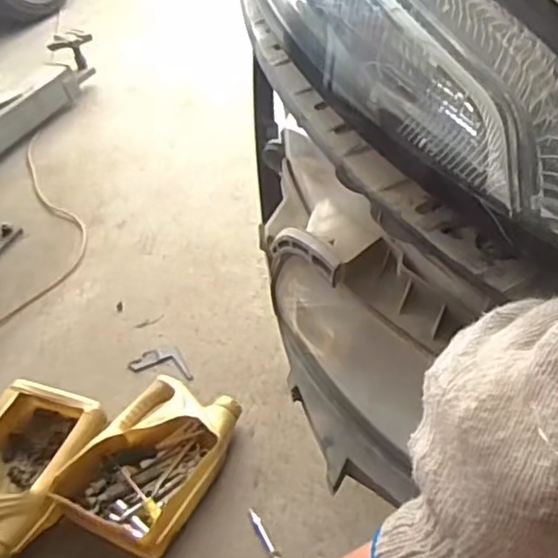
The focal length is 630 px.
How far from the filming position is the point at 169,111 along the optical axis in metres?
2.177

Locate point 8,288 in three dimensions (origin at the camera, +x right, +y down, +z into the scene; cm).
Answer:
(-64.1, 2.5, 158.3)

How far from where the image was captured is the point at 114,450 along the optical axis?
114.6cm

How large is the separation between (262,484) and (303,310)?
702 millimetres

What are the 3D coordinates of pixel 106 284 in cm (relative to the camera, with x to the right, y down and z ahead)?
(-40.9, 1.4, 156.4)

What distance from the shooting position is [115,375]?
134.5 cm

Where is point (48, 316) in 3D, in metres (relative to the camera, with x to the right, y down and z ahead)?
(-0.517, 0.088, 1.491)

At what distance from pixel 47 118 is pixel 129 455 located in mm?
1422

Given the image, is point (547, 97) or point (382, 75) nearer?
point (547, 97)

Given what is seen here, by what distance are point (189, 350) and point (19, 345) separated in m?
0.377

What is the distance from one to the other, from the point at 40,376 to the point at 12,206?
68.1 cm

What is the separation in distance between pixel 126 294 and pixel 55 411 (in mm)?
322

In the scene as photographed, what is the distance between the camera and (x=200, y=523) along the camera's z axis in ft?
3.577

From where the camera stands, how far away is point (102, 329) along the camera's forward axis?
4.711 feet

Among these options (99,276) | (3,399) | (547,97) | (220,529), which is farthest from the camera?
(99,276)

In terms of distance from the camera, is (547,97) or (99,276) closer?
(547,97)

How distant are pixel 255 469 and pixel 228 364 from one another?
0.830 ft

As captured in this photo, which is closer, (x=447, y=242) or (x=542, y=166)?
(x=542, y=166)

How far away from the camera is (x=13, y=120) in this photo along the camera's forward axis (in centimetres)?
207.7

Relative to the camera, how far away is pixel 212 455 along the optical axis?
1.081m

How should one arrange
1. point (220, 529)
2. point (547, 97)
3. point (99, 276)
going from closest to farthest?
1. point (547, 97)
2. point (220, 529)
3. point (99, 276)

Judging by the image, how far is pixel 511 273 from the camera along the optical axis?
8.96 inches

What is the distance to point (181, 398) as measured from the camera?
1171 mm
